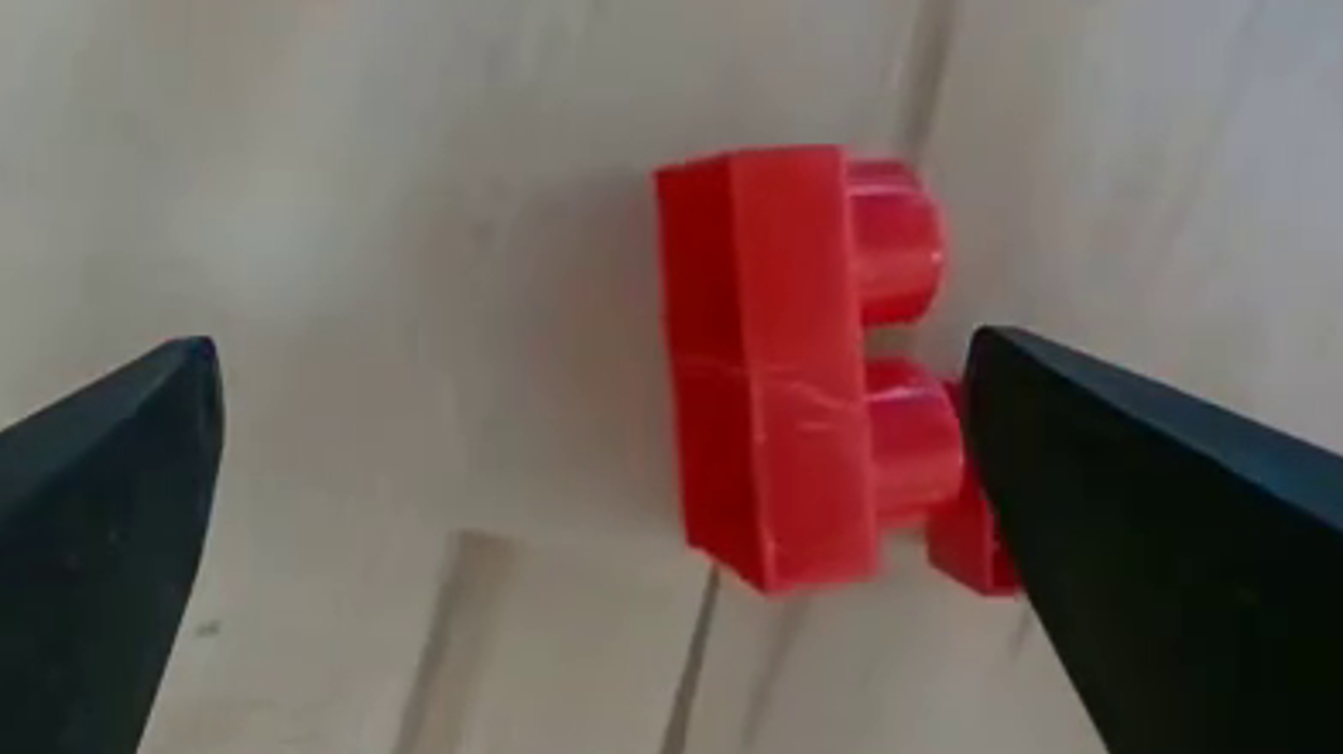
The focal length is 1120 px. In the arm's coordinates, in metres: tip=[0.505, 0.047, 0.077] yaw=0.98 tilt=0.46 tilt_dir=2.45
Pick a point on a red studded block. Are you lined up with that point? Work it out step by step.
Red studded block: pixel (799, 368)
Where the gripper would land: (553, 368)
Offset right in the image ≈ 0.033 m
Offset up in the image ≈ 0.001 m
Image right, in the arm's axes = (cos(yaw), sin(yaw)) = (cos(0.98), sin(0.98)) = (0.557, 0.830)
Image up, in the arm's axes = (-sin(yaw), cos(yaw)) = (-0.830, 0.557)
Move = offset right · image right + offset up · image up = 0.033 · (0.557, 0.830) + 0.001 · (-0.830, 0.557) = (0.018, 0.028) m
Target = tip + move = (0.505, 0.047) + (0.018, 0.028) = (0.523, 0.075) m
Length of the move = √(0.018² + 0.028²) = 0.033 m
Lined up (within 0.02 m)? 0.033 ≥ 0.02, so no
